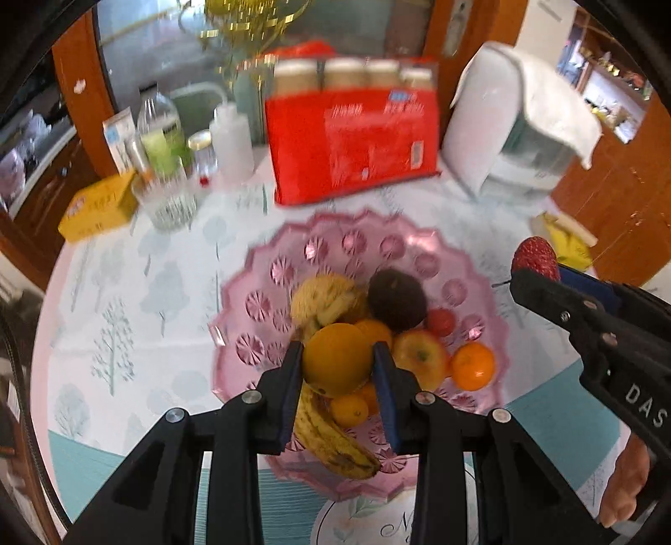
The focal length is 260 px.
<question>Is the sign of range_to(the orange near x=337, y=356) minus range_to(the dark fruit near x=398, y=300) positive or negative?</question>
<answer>negative</answer>
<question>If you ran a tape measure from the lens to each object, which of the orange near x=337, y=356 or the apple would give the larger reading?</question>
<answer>the apple</answer>
